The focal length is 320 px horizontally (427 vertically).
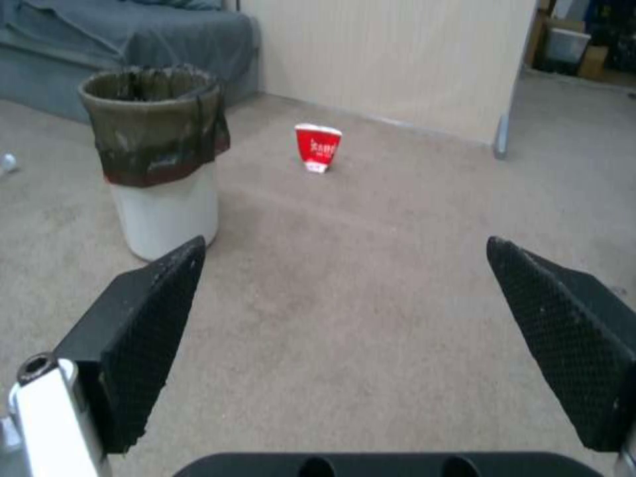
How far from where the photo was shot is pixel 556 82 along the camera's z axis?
2.99 metres

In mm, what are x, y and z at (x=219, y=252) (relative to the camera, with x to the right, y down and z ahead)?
(-199, 19, 649)

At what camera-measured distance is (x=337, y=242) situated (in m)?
0.72

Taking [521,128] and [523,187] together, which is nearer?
[523,187]

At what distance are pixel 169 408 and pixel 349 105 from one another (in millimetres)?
1455

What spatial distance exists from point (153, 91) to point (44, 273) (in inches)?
13.36

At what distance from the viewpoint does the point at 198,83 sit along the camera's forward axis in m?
0.67

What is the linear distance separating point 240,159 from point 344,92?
0.81m

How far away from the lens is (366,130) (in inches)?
57.20

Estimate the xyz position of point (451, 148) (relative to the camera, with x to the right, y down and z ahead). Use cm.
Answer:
(57.0, -29.5, 137.8)

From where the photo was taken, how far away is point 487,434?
0.41m

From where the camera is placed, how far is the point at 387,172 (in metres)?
1.04

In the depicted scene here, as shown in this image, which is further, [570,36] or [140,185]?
[570,36]

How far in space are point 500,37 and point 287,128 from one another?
930mm

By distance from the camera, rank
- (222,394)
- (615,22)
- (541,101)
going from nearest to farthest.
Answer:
1. (222,394)
2. (541,101)
3. (615,22)

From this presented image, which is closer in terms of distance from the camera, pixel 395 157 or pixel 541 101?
pixel 395 157

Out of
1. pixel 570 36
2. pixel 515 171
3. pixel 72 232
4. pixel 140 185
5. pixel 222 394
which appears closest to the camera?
pixel 222 394

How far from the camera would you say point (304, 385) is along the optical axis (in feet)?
1.45

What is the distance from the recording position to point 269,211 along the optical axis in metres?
0.79

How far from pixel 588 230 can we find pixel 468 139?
72.3 centimetres

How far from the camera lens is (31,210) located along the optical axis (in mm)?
717

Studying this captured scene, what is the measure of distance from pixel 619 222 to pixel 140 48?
148.8cm

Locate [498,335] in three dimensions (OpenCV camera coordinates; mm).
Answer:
(301, 120, 537)
